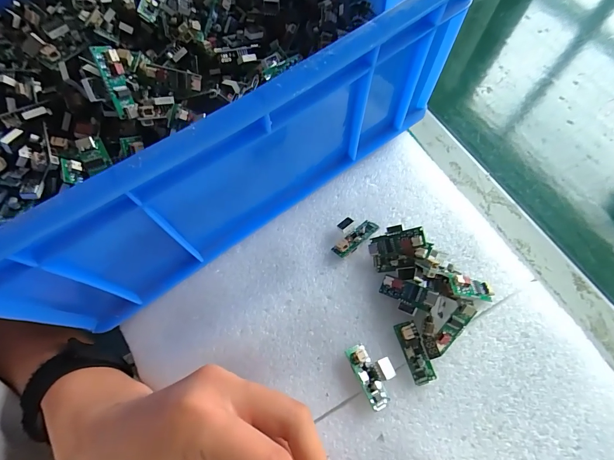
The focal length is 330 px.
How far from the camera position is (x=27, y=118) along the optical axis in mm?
197

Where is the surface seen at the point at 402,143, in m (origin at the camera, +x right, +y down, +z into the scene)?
(0.083, -0.075, 0.290)

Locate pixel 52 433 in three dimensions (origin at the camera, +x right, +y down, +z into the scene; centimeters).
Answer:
(-14.3, 11.4, 18.7)

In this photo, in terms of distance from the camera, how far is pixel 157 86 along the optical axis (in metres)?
0.229

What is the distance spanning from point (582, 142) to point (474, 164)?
4.85 inches

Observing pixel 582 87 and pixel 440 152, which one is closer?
pixel 440 152

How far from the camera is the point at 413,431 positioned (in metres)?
0.205

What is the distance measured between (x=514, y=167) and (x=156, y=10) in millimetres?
332

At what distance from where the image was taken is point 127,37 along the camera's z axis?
8.92 inches

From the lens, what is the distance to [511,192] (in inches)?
12.19

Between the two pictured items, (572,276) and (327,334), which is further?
(572,276)

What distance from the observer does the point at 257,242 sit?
255mm

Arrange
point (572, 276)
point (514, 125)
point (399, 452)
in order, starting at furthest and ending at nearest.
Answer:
point (514, 125) > point (572, 276) > point (399, 452)

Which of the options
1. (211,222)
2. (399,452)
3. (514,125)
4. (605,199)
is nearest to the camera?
(399,452)

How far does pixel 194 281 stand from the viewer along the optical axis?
0.804 feet

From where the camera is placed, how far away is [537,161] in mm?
327

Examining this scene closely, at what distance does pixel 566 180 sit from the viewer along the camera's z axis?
1.041 ft

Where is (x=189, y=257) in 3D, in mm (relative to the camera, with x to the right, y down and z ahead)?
(-85, 20, 241)

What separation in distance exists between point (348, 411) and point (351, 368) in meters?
0.025

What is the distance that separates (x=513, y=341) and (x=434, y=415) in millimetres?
74

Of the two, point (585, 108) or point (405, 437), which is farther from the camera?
point (585, 108)

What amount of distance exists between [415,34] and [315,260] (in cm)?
15.9

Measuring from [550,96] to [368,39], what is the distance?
304mm
